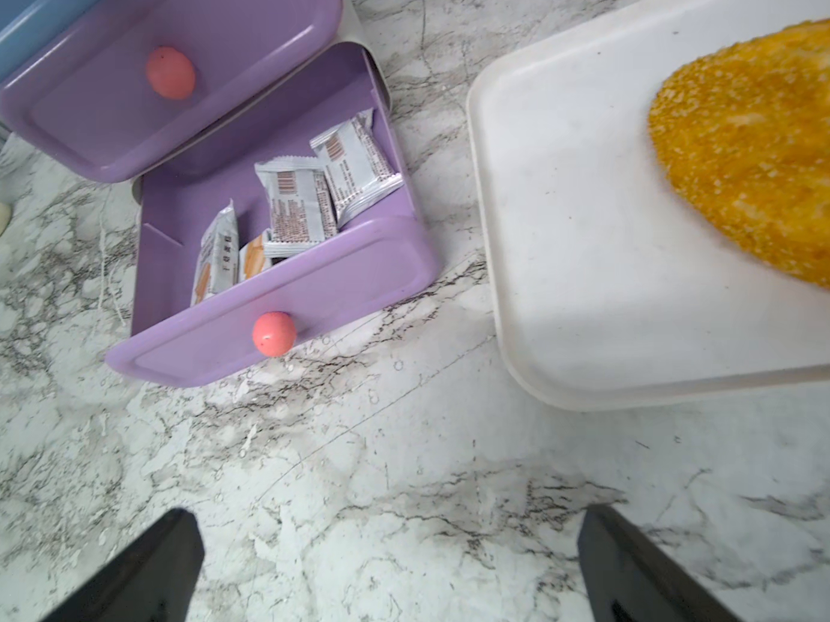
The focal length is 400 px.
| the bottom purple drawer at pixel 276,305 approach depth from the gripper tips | 13.1 centimetres |
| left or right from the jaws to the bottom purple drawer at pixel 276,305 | left |
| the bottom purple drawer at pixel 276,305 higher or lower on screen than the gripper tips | higher |
